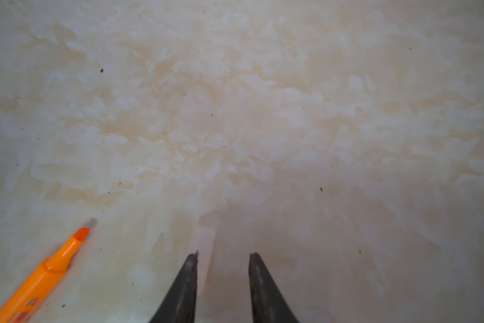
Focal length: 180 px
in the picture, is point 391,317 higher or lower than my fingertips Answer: lower
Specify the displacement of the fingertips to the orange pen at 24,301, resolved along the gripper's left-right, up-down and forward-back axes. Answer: 4.4 inches to the left, 1.0 inches down and 0.1 inches back
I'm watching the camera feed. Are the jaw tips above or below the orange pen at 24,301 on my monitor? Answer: above
